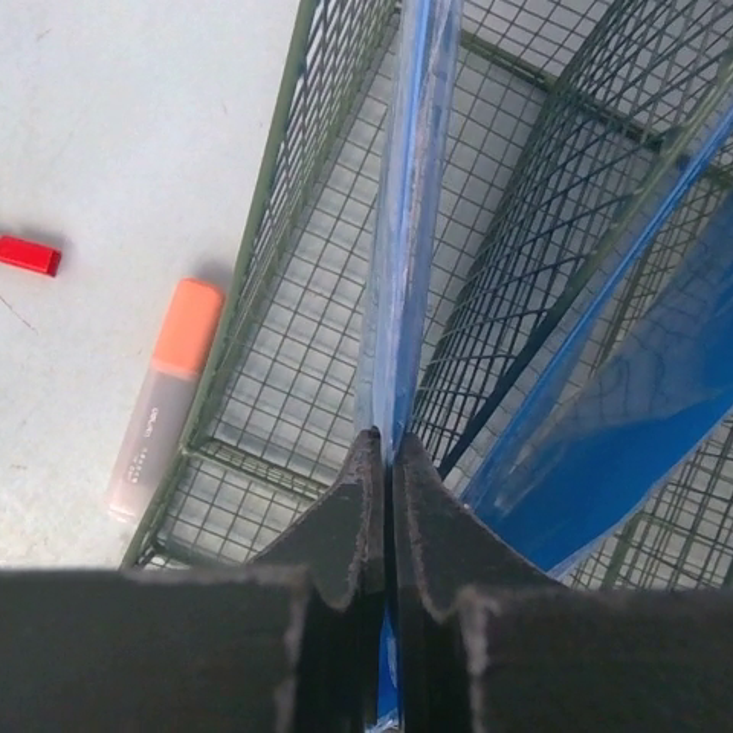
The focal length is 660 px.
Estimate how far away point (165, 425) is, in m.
0.307
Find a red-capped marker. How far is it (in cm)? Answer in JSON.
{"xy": [20, 252], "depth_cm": 30.1}
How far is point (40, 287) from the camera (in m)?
0.313
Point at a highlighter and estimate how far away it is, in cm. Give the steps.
Pixel: (150, 443)
Edge pixels: (124, 521), (205, 283)
Apparent span = sqrt((205 - 124)^2 + (521 - 283)^2) = 251 px
Real span: about 12.0 cm
Distance from the camera = focal length * real span / apparent span = 660 * 12.0 / 251 = 31.6 cm
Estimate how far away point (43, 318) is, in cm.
31.3
